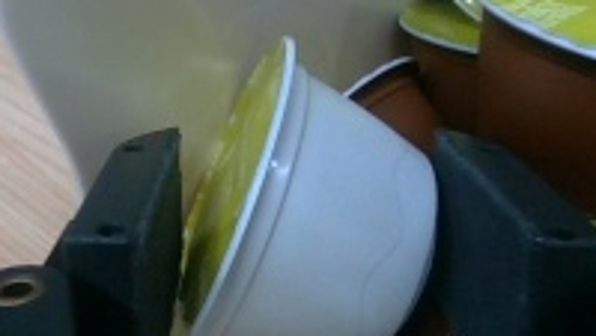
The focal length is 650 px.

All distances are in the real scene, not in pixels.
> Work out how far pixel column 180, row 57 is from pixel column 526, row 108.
53mm
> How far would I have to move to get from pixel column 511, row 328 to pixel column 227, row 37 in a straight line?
65mm
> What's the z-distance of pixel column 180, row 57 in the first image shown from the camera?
102mm
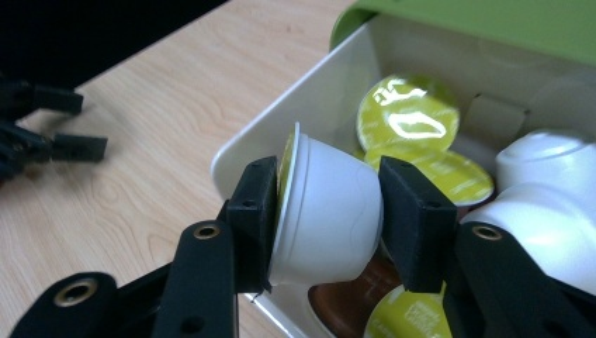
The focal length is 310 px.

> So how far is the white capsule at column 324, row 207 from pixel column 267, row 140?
59mm
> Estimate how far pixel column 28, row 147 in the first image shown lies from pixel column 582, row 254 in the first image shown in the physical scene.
167mm
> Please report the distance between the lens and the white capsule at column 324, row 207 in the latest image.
79mm
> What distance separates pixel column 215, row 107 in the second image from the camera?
308mm
